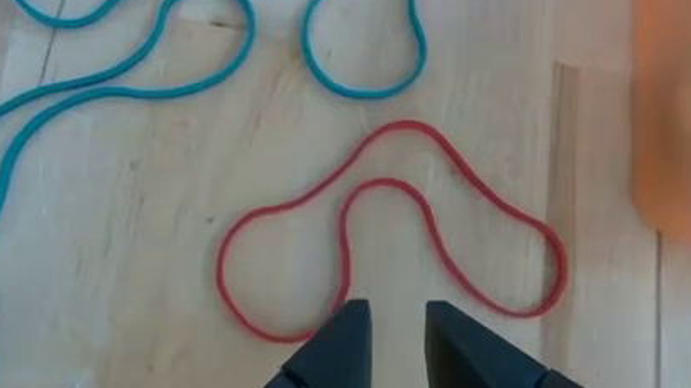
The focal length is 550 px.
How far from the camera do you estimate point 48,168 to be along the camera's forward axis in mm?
164

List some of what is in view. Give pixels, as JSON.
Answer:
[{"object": "red band", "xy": [344, 244]}]

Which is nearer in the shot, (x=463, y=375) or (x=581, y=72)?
(x=463, y=375)

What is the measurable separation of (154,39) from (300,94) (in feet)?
0.157

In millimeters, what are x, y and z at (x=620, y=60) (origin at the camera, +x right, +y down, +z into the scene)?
(103, -50, 208)

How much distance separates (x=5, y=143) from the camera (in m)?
0.164

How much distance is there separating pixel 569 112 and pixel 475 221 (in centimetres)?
5.6

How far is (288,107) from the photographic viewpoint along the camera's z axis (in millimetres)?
181

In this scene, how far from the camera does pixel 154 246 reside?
16.4cm

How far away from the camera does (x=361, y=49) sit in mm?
190

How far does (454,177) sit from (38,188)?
0.128m

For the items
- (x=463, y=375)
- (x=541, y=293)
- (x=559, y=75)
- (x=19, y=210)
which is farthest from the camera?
(x=559, y=75)

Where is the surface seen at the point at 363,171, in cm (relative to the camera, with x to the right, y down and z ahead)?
(0.6, -0.7, 18.0)

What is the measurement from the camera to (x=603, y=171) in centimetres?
19.6

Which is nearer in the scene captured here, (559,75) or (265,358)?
(265,358)

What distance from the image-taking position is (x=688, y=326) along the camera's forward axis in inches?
7.38

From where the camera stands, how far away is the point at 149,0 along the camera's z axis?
181 millimetres

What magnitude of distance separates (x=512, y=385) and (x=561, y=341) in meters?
0.122
